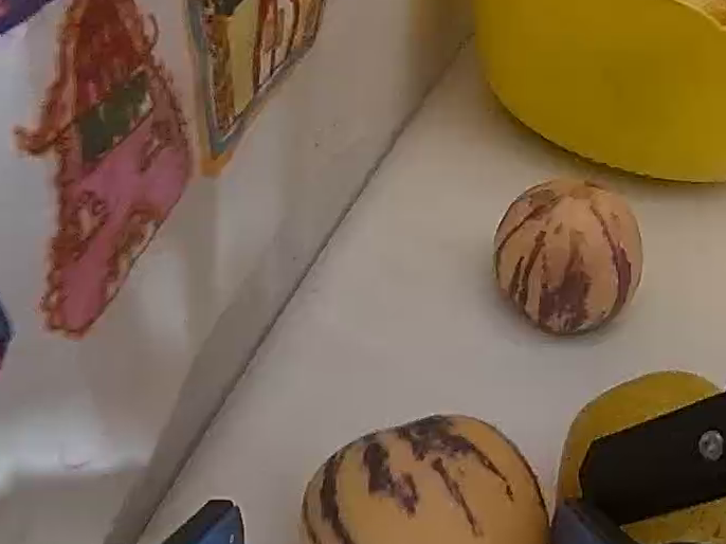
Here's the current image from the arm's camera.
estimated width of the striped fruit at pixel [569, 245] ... 5 cm
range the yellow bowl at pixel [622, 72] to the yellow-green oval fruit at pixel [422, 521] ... 20 cm
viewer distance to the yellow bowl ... 28 cm
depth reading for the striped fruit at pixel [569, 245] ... 24 cm
